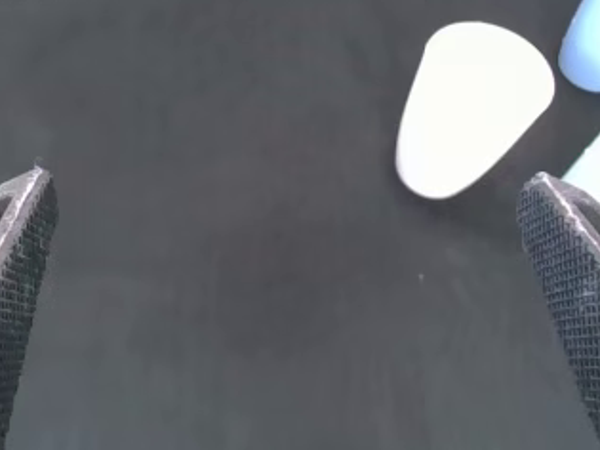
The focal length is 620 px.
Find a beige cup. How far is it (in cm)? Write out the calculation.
Pixel: (469, 107)
Opposite edges: (399, 171), (521, 37)
Size in the image = √((521 − 399)² + (171 − 37)²) = 181 px
Actual size ≈ 11.2 cm
Distance from the camera = focal length × actual size ÷ size in the image = 620 × 11.2 ÷ 181 = 38.4 cm
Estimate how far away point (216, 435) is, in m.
0.34
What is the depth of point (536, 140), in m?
0.47
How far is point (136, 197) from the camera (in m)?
0.43
